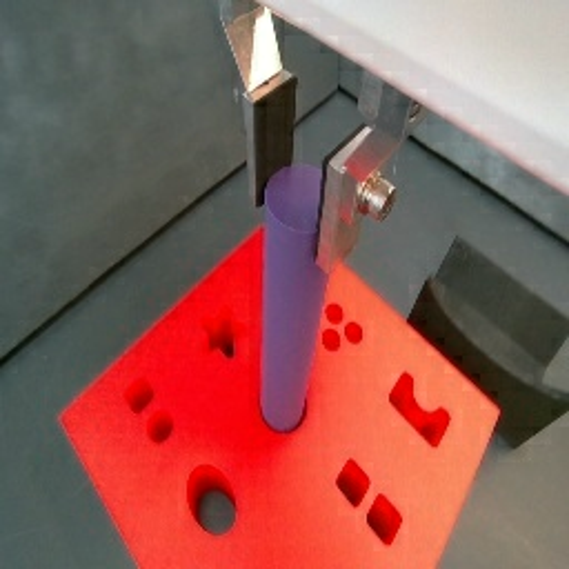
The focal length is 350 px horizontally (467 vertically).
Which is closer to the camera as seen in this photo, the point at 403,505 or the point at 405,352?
the point at 403,505

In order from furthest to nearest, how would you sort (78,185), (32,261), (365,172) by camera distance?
1. (78,185)
2. (32,261)
3. (365,172)

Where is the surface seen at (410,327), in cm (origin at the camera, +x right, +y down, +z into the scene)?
(11.0, 2.6, 29.0)

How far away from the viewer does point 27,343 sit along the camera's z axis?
32.1 centimetres

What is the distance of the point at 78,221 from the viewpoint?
0.34 m

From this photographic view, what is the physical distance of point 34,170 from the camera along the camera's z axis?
1.035ft

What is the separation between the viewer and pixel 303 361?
19.6cm

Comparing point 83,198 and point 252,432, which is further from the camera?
point 83,198

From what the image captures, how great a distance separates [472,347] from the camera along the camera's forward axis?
0.28 meters

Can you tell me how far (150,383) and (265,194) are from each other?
16.5 centimetres

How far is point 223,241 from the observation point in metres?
0.39

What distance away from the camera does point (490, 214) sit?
0.43 meters

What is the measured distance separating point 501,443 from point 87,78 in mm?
459

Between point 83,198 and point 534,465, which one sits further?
point 83,198

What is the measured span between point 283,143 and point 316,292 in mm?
52

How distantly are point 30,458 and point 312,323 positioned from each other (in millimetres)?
253

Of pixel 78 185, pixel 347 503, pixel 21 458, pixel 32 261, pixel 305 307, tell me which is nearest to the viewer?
pixel 305 307

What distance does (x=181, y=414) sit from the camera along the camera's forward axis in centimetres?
24.7

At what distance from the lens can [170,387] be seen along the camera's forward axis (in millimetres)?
256

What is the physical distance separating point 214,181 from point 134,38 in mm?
137

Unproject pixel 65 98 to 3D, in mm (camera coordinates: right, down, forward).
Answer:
(-202, -134, 328)

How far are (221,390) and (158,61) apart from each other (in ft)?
0.93

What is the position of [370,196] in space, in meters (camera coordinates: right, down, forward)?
(0.030, -0.022, 0.112)
